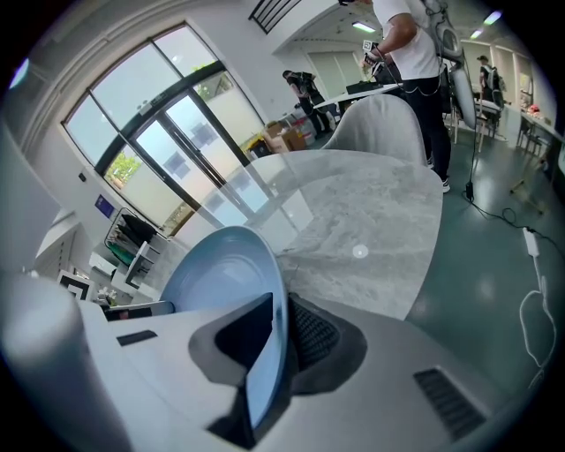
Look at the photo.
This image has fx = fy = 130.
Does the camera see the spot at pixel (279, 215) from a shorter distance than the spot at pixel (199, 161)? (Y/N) Y
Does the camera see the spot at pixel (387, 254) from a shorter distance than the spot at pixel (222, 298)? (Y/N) Y
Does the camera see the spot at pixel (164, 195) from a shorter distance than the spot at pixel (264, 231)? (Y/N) N
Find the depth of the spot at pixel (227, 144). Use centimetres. 252.4 cm
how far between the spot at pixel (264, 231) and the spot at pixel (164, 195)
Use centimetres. 330.5 cm
